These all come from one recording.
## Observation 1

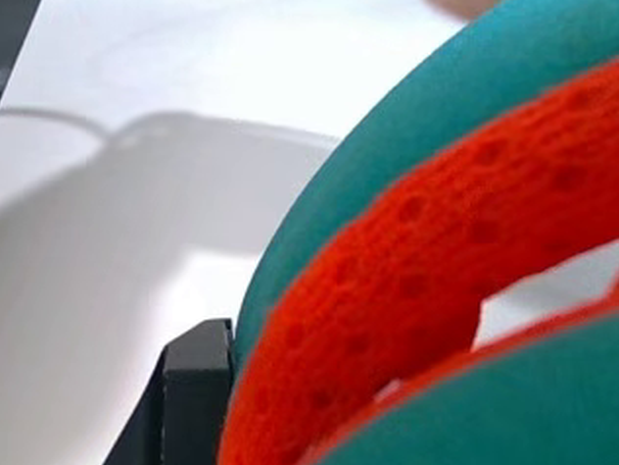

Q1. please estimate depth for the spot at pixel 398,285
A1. about 63 millimetres

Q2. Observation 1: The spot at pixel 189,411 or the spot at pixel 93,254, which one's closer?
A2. the spot at pixel 189,411

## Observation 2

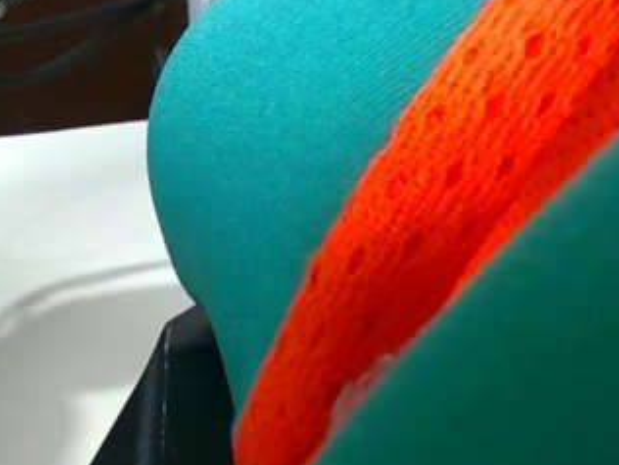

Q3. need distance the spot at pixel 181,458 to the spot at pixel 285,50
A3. about 38 millimetres

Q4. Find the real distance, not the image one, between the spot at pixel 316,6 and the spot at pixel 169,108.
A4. about 18 millimetres

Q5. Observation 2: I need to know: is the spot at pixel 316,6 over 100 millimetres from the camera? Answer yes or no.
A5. no

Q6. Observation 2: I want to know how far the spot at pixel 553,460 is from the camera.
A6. about 49 millimetres

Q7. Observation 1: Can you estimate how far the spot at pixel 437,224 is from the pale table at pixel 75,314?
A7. about 243 millimetres

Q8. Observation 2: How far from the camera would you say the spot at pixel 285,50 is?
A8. about 73 millimetres

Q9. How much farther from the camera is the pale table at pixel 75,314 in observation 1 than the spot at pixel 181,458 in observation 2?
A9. 219 millimetres

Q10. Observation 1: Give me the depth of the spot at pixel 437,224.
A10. about 62 millimetres

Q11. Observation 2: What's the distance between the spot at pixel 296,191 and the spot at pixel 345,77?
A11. about 11 millimetres

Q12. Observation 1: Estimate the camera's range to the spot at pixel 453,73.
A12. about 66 millimetres

